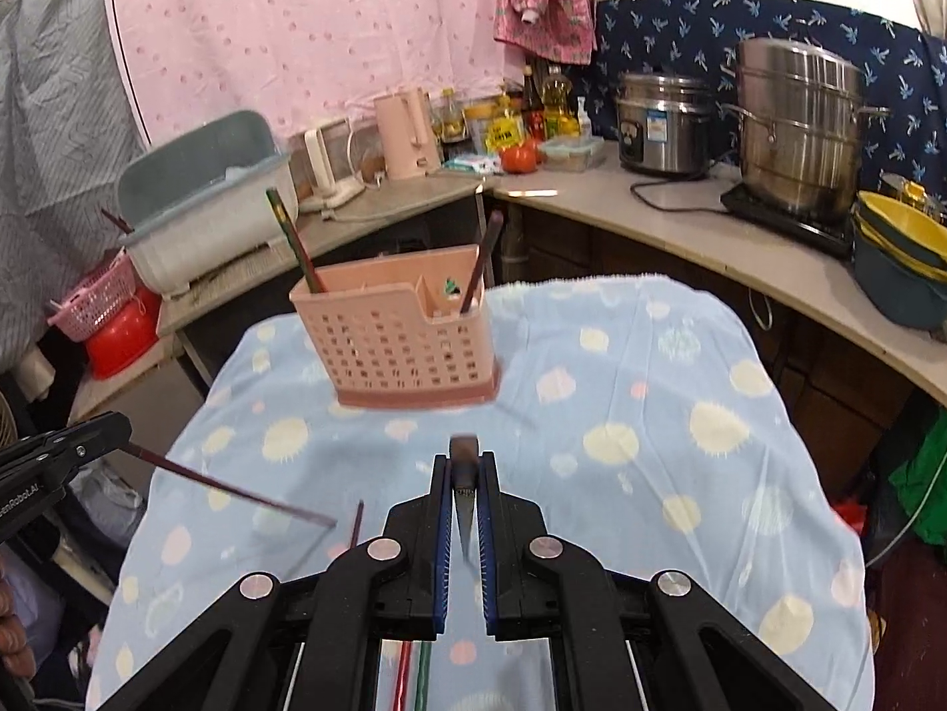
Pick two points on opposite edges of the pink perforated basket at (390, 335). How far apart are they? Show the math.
Real size ≈ 16.2 cm
Opposite edges: (381, 257), (406, 408)
Size in the image = sqrt((406 - 381)^2 + (408 - 257)^2) = 153 px
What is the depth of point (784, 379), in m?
0.622
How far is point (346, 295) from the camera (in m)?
0.358
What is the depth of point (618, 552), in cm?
27.7
